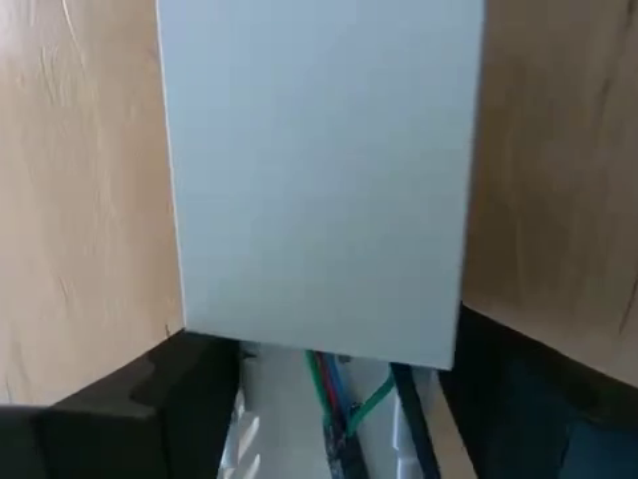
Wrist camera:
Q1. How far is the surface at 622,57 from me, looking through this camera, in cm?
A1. Maybe 9.9 centimetres.

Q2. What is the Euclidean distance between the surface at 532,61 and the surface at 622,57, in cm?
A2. Close to 1.8 centimetres.

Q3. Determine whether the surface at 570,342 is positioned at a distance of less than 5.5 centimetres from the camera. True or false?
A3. False.

